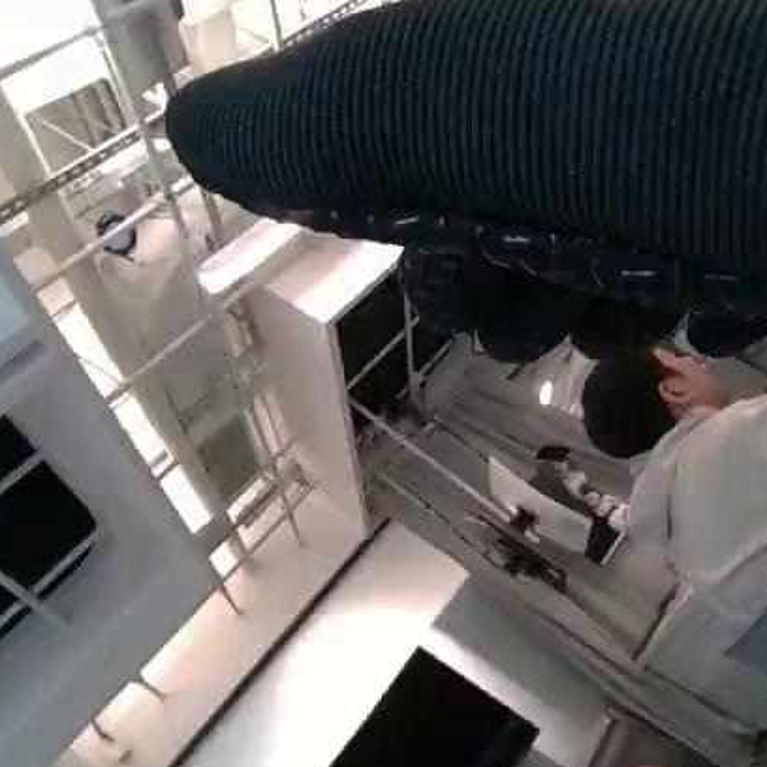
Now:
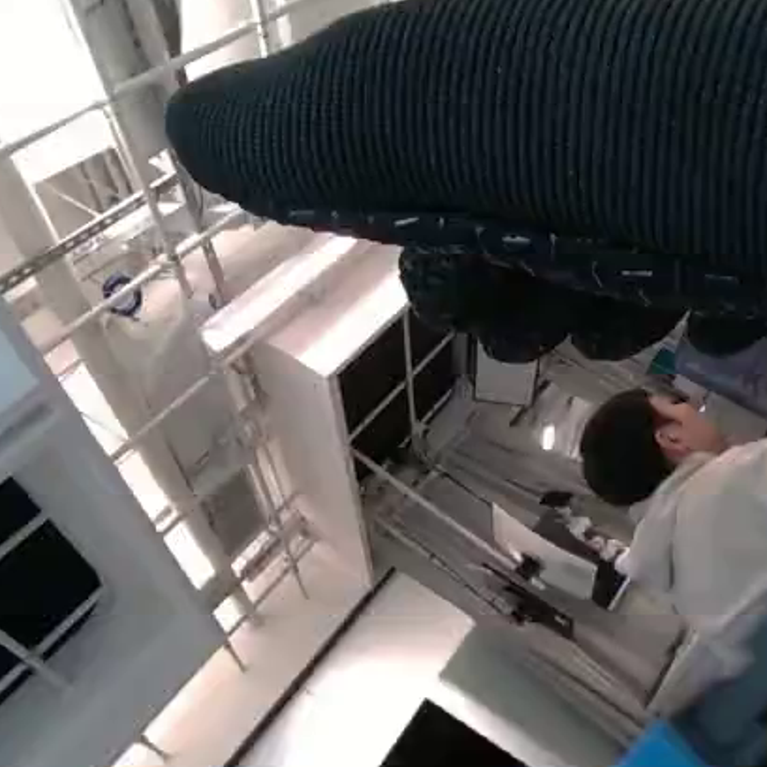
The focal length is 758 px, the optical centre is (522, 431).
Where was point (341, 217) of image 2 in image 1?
on the gripper
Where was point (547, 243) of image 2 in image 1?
on the gripper
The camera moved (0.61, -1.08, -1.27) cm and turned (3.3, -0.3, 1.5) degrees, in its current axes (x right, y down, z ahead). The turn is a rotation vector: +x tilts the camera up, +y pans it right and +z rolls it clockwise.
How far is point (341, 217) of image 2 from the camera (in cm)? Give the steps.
Same point in image 1: it moves with the camera, so can't triangulate
Depth by eye ≈ 8.1 cm
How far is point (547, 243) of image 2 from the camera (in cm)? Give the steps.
Same point in image 1: it moves with the camera, so can't triangulate
Depth by eye ≈ 7.2 cm
